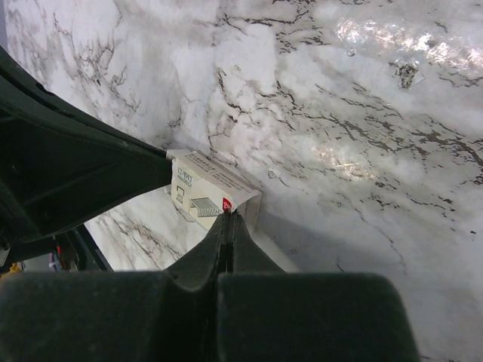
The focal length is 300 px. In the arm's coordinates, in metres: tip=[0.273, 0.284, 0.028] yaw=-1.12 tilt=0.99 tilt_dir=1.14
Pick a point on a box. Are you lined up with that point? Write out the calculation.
Box: pixel (205, 188)
Where the gripper would land if lowered straight down: (250, 215)
Gap right in the picture ~ -0.016 m
Gap up in the picture ~ 0.015 m
Picture right, in the arm's axes = (cos(yaw), sin(yaw)) = (cos(-1.12), sin(-1.12)) = (0.436, -0.900)
Picture up, in the arm's axes = (-sin(yaw), cos(yaw)) = (0.900, 0.436)
Move = gap right * picture right + gap up * picture up = -0.016 * (0.436, -0.900) + 0.015 * (0.900, 0.436) = (0.007, 0.021) m
Target = tip + move = (0.273, 0.284) + (0.007, 0.021) = (0.280, 0.305) m
Distance to move = sqrt(0.007**2 + 0.021**2) = 0.022 m
Lined up (within 0.02 m)? 0.022 >= 0.02, so no
